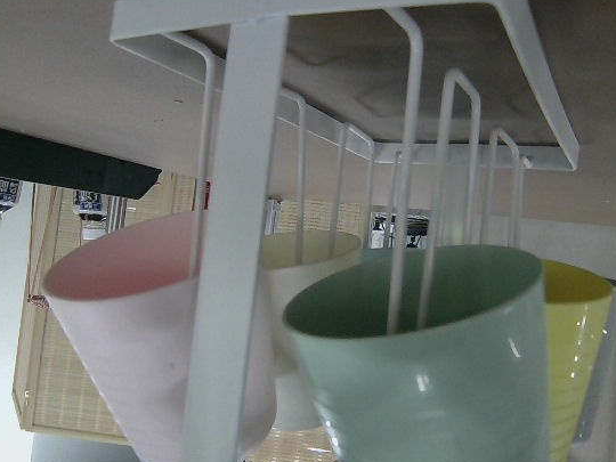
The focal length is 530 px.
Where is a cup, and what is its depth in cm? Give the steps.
Position in the image: (436, 408)
Edges: (306, 374), (547, 368)
Apparent span = √((547 − 306)² + (374 − 368)²) = 241 px
Real span ≈ 7.3 cm
Distance = focal length × real span / apparent span = 530 × 7.3 / 241 = 16.1 cm
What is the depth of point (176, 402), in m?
0.18
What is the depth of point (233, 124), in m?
0.15
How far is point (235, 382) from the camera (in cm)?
15.5
